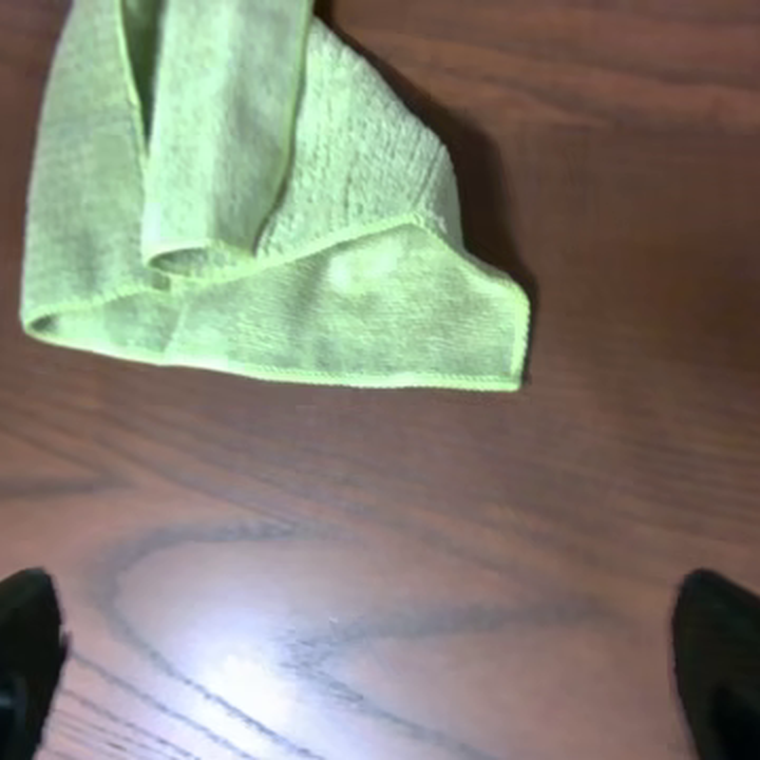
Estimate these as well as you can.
Operator: What is the forward (approach-axis) distance from the jaw tips to the cloth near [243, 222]?
a: 7.6 in
b: 12.1 in
Robot: a
Operator: What's the lateral misalignment of the cloth relative to the jaws?
a: 1.8 in left
b: 1.8 in right
Robot: a
